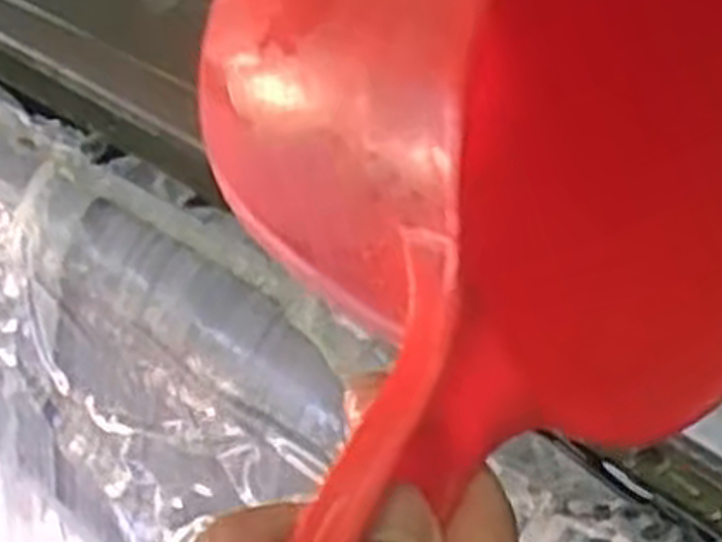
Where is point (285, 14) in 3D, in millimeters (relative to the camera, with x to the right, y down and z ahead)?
(-17, -61, 316)

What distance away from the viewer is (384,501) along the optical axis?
24.8 cm

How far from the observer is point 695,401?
0.34m

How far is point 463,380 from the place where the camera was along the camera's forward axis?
26.7cm

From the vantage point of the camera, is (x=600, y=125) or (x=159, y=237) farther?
(x=159, y=237)

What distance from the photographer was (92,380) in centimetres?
88.3

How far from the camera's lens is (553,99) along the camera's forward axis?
28.1cm

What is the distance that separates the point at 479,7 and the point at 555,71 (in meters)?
0.03

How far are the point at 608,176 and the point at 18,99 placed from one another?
0.81 metres

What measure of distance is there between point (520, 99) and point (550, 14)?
1.9cm

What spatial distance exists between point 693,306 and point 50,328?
2.198 feet

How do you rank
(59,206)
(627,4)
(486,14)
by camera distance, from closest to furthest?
(486,14) < (627,4) < (59,206)

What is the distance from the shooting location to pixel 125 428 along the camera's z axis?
2.804 ft

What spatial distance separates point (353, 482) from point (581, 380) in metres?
0.08

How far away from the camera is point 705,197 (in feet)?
1.07

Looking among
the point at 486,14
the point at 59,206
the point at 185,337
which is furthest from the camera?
the point at 59,206

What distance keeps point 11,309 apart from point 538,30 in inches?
29.96

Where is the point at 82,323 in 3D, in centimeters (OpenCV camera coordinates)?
(-18.5, 3.6, 90.4)

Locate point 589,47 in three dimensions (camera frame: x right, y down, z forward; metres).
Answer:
(0.051, -0.050, 0.283)

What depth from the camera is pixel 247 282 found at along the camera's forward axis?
0.78m

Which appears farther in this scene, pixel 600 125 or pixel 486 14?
pixel 600 125

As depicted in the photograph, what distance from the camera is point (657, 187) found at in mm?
315
